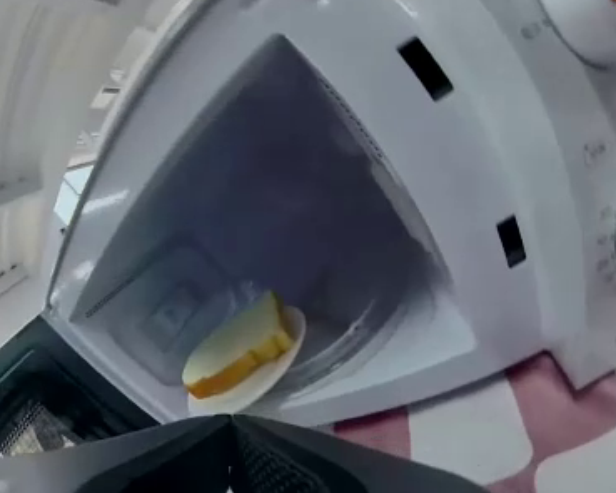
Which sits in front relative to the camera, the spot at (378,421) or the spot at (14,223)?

The spot at (378,421).

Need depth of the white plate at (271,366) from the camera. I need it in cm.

19.2 centimetres.

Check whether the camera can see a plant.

Nope.

